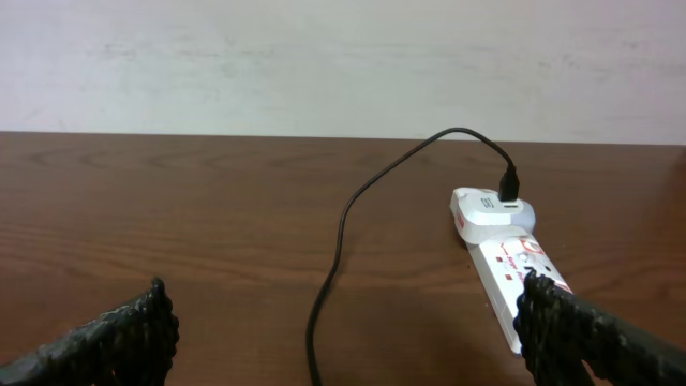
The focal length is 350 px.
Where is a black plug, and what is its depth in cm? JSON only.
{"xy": [508, 192], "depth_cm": 33.5}
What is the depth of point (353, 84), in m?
0.570
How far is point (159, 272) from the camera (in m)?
0.337
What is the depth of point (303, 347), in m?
0.266
